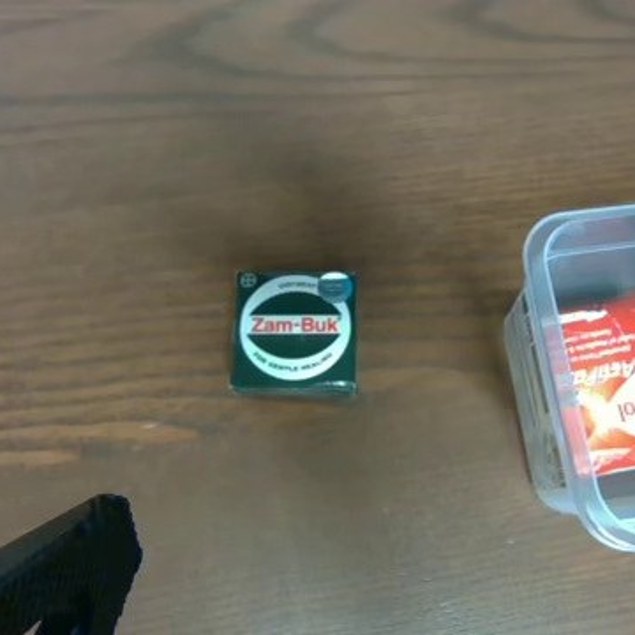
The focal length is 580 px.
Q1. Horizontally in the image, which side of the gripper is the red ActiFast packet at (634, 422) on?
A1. Right.

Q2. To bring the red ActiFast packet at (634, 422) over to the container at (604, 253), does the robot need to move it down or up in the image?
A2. Up.

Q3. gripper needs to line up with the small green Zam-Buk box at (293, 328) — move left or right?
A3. Left.

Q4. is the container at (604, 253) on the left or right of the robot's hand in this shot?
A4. Right.

